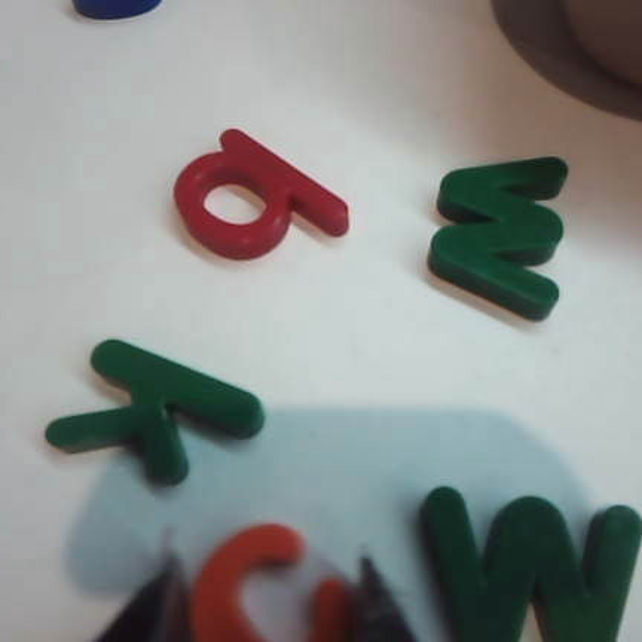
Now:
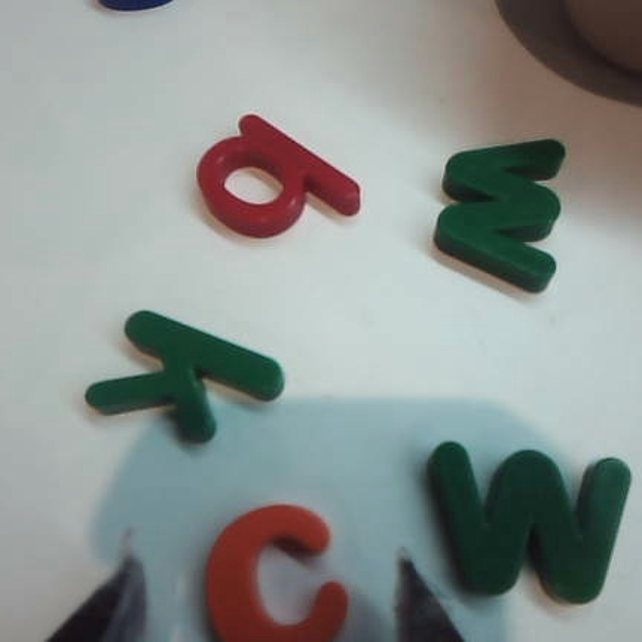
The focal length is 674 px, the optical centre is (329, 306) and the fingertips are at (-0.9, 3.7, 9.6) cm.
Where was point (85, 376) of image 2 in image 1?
[46, 412]
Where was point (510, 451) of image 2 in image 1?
[510, 498]
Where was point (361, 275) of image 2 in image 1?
[350, 301]
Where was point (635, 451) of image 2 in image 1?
out of view
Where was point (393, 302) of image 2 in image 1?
[383, 330]
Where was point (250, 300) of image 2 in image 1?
[228, 328]
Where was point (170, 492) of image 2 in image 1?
[137, 539]
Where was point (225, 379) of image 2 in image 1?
[198, 415]
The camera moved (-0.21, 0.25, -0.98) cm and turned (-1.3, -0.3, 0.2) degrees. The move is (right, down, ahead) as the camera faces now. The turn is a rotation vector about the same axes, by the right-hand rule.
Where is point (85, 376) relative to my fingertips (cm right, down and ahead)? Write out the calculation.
Match in image 1: (46, 412)
Lens distortion: small
With the camera's turn undone = (46, 412) rotated by (1.3, 0.3, -0.2) degrees = (51, 397)
Shift in x = 51 − 85 = -34 px
Pixels from centre = 51 − 329 = -278 px
Depth = (focal length × move right − pixels from centre × move ahead) ÷ shift = (674 × (-0.21) − (-278) × (-0.98)) ÷ (-34) = (-141.54 − 272.44) ÷ (-34) = -413.98 ÷ (-34) = 12.2 cm
Right of the camera = (x − centre x) × depth ÷ focal length = (85 − 329) × 12.2 ÷ 674 = -4.4 cm
Down from the camera = (y − centre y) × depth ÷ focal length = (376 − 306) × 12.2 ÷ 674 = 1.3 cm
Offset = (right, down, depth) − fingertips = (-4.4, 1.3, 12.2) − (-0.9, 3.7, 9.6) = (-3.5, -2.4, 2.6) cm
Between the fingers? no
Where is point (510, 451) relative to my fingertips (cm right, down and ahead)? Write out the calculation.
Match in image 1: (510, 498)
Lens distortion: small
With the camera's turn undone = (510, 498) rotated by (1.3, 0.3, -0.2) degrees = (513, 481)
Shift in y = 481 − 451 = 30 px
Pixels from centre = 481 − 306 = 175 px
Depth = (focal length × move down − pixels from centre × move ahead) ÷ shift = (674 × 0.25 − 175 × (-0.98)) ÷ 30 = (168.5 − (-171.5)) ÷ 30 = 340 ÷ 30 = 11.3 cm
Right of the camera = (x − centre x) × depth ÷ focal length = (510 − 329) × 11.3 ÷ 674 = 3.0 cm
Down from the camera = (y − centre y) × depth ÷ focal length = (451 − 306) × 11.3 ÷ 674 = 2.4 cm
Offset = (right, down, depth) − fingertips = (3.0, 2.4, 11.3) − (-0.9, 3.7, 9.6) = (3.9, -1.3, 1.7) cm
Between the fingers? no
